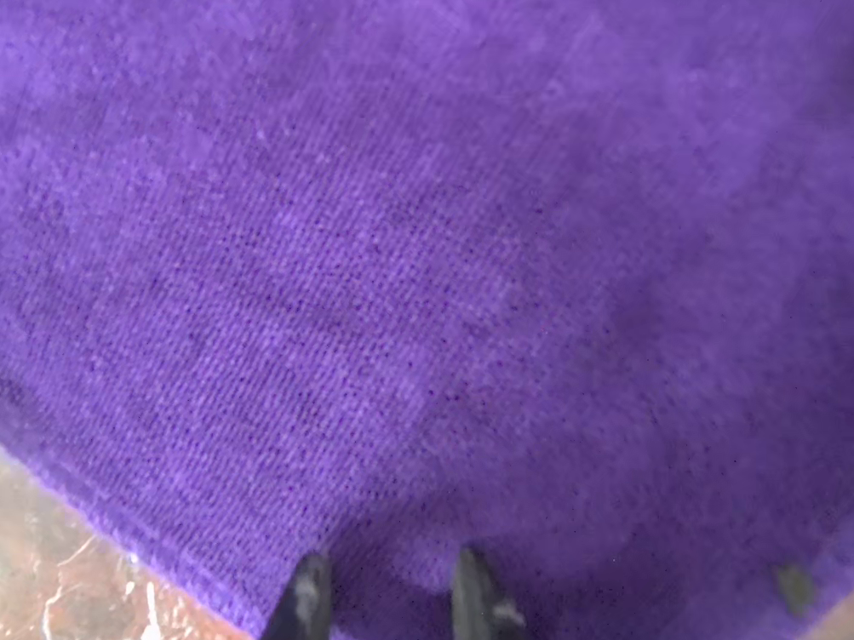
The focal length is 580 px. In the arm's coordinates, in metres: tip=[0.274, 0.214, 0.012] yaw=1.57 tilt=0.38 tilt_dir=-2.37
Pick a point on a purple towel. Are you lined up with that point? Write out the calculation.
Purple towel: at (538, 145)
Where the gripper would land: (377, 578)
Error right in the image ≈ 0.022 m
Error up in the image ≈ 0.066 m
Image right, in the arm's axes = (cos(yaw), sin(yaw)) = (cos(1.57), sin(1.57)) = (0.001, 1.000)
Image up, in the arm's axes = (-sin(yaw), cos(yaw)) = (-1.000, 0.001)
Move = error right · image right + error up · image up = 0.022 · (0.001, 1.000) + 0.066 · (-1.000, 0.001) = (-0.066, 0.022) m
New position = tip + move = (0.274, 0.214) + (-0.066, 0.022) = (0.208, 0.236) m
Distance to move = √((-0.066)² + 0.022²) = 0.070 m
Lined up (within 0.02 m)? 0.070 ≥ 0.02, so no
